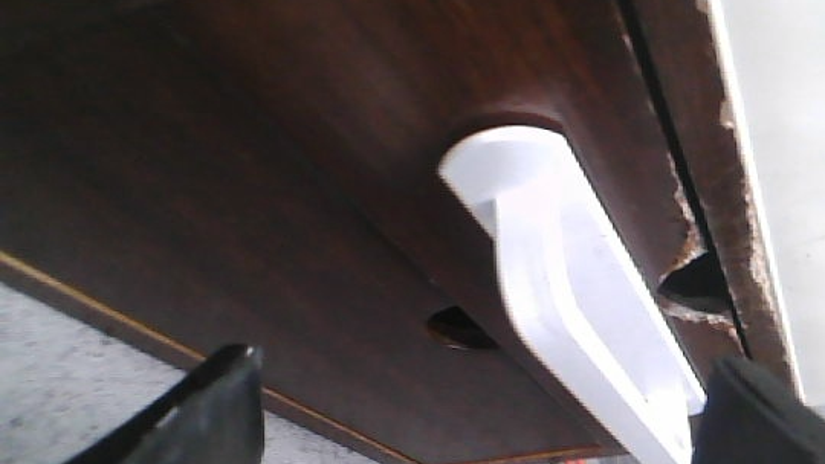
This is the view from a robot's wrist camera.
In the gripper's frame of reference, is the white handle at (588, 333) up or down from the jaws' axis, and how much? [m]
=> down: 0.027
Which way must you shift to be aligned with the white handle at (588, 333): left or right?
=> right
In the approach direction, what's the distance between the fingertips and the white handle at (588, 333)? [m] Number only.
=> 0.066
